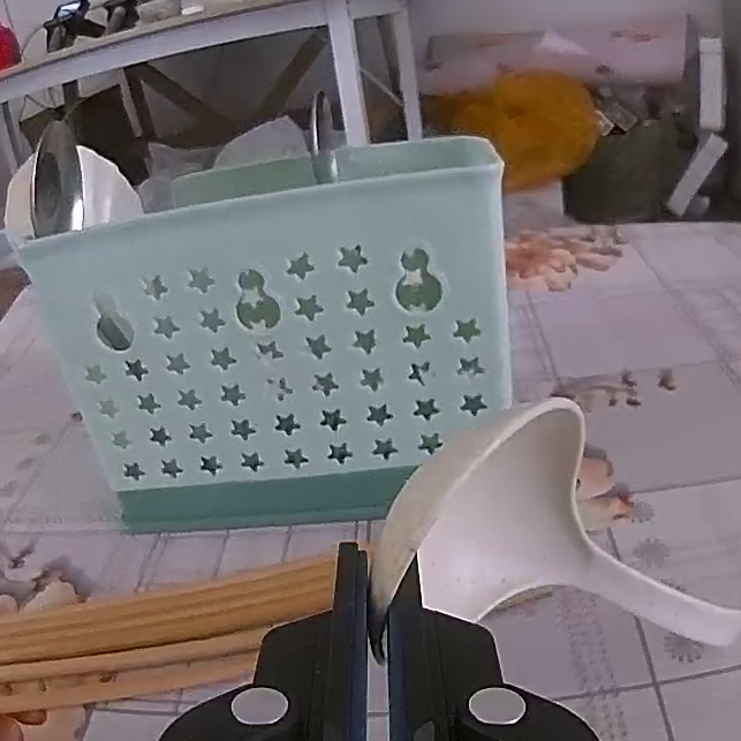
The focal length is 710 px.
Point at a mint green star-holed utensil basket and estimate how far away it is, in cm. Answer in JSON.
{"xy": [300, 340], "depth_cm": 26.3}
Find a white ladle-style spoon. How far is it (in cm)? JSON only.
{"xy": [513, 524], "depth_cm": 14.7}
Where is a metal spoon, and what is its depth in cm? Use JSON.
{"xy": [48, 193], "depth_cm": 25.1}
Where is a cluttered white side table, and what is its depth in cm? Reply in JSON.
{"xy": [168, 36], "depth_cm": 95.0}
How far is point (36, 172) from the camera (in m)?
0.243
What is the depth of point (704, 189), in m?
1.931
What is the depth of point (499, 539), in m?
0.147
